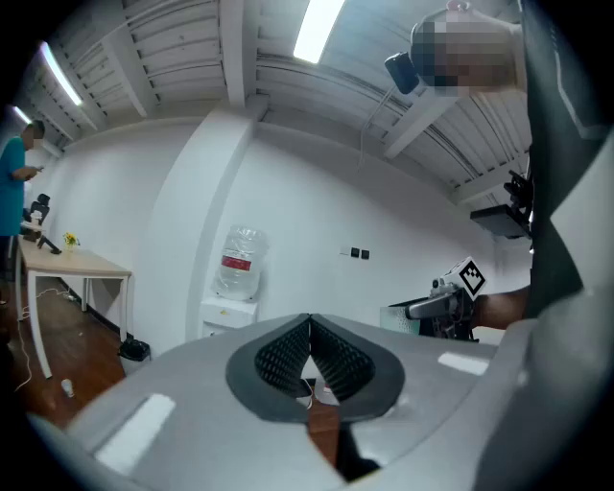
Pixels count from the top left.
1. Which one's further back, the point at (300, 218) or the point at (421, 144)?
That would be the point at (421, 144).
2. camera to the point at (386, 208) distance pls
Estimated at 1.66m.
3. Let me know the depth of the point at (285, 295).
Estimated at 1.21m.
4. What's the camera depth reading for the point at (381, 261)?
The point at (381, 261) sits about 1.50m away.
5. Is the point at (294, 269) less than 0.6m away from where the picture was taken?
Nope
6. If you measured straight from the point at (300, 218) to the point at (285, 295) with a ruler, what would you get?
~0.74m
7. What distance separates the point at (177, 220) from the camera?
It's about 0.85m away.
